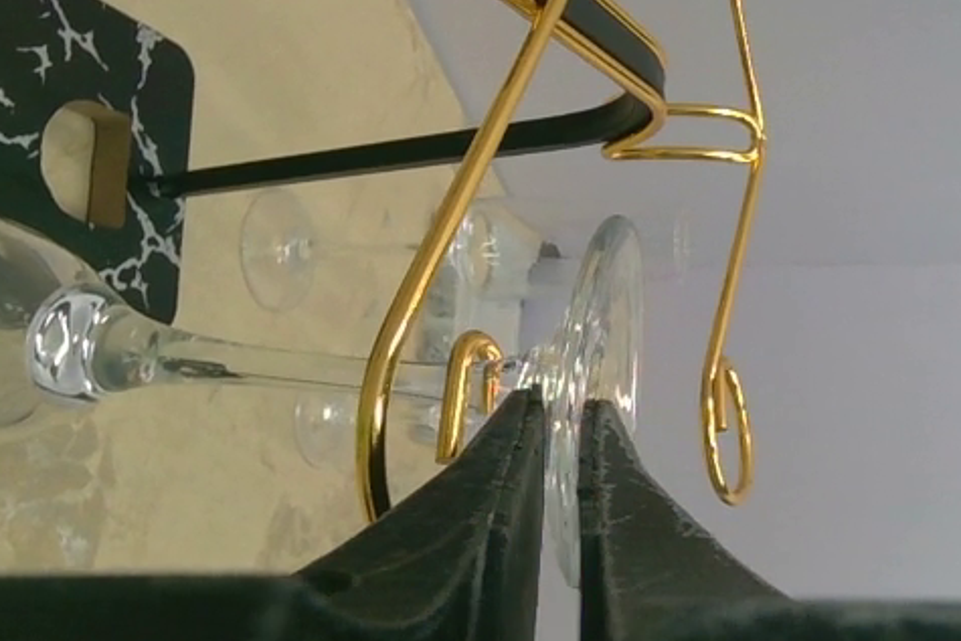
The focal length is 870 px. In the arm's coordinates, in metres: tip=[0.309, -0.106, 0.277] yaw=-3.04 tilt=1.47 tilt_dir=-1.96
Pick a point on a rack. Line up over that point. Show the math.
Rack: at (482, 160)
Going straight down, the gripper lands: left of the image
Offset right in the image ≈ -0.007 m, ignoring height (the point only appears right of the landing spot because of the viewpoint)
Offset up in the image ≈ 0.044 m
Image right, in the arm's axes = (cos(yaw), sin(yaw)) = (cos(-3.04), sin(-3.04)) = (-0.995, -0.101)
Image up, in the arm's axes = (-sin(yaw), cos(yaw)) = (0.101, -0.995)
Move = offset right × image right + offset up × image up = -0.007 × (-0.995, -0.101) + 0.044 × (0.101, -0.995) = (0.011, -0.043) m
Goal = tip + move = (0.309, -0.106) + (0.011, -0.043) = (0.320, -0.149) m
Distance to move = √(0.011² + (-0.043)²) = 0.044 m
Lined up to begin with (within 0.02 m)? 0.044 ≥ 0.02, so no
